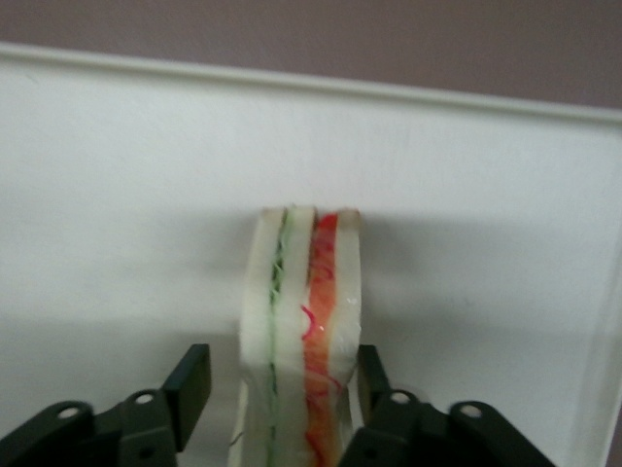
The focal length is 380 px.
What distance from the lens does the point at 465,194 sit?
0.660 ft

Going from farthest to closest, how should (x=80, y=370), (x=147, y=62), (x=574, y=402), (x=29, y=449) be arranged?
(x=574, y=402) → (x=80, y=370) → (x=147, y=62) → (x=29, y=449)

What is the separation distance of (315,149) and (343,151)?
14 millimetres

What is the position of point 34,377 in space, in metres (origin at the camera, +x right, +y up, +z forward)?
(-0.148, -0.074, 0.198)

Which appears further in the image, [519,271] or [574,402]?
[574,402]

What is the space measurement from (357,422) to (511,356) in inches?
4.04

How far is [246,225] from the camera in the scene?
194 mm

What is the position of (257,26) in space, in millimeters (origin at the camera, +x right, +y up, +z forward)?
(-27, 100, 177)

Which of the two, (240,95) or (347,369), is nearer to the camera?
(347,369)

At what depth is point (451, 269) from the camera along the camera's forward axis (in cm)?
20.9

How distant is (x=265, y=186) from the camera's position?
0.626ft

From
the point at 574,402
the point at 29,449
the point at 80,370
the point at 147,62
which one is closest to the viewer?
the point at 29,449

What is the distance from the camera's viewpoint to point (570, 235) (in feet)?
0.693

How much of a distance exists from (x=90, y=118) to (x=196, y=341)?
4.83 inches

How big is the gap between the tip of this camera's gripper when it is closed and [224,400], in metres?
0.072

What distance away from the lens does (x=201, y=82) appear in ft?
0.586

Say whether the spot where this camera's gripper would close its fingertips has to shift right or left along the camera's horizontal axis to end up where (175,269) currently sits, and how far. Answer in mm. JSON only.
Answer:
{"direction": "left", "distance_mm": 59}

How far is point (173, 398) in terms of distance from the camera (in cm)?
11.8

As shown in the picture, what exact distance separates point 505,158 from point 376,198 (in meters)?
0.073

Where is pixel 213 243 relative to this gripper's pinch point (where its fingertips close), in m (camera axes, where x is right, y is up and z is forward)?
(-0.039, 0.050, 0.030)

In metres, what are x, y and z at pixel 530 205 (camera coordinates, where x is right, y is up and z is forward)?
(0.119, 0.018, 0.206)

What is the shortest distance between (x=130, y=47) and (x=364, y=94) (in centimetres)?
11.3

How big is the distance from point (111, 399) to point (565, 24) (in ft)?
1.011

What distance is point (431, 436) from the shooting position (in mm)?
103

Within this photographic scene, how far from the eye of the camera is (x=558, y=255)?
0.698 ft

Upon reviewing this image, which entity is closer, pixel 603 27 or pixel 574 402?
pixel 603 27

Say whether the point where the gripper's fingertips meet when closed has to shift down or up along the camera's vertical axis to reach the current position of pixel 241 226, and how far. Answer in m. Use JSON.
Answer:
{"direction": "up", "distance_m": 0.059}
